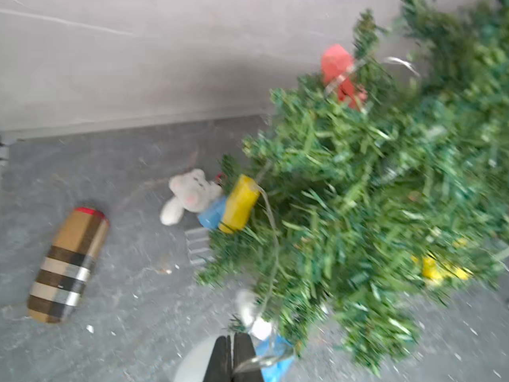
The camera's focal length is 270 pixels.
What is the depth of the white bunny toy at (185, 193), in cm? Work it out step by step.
Physical span ≈ 6.7 cm
Endpoints: (177, 175), (194, 213)
Span in the image = √((194 - 177)² + (213 - 175)²) = 42 px
Distance from the camera = focal length · physical span / span in the image = 270 · 6.7 / 42 = 43.1 cm
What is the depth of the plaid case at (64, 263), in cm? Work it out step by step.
Physical span ≈ 6.5 cm
Endpoints: (47, 255), (90, 275)
Span in the image = √((90 - 47)² + (275 - 255)²) = 47 px
Distance from the camera = focal length · physical span / span in the image = 270 · 6.5 / 47 = 37.3 cm
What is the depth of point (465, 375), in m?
0.399
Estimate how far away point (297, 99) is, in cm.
16.0
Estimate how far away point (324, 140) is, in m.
0.165
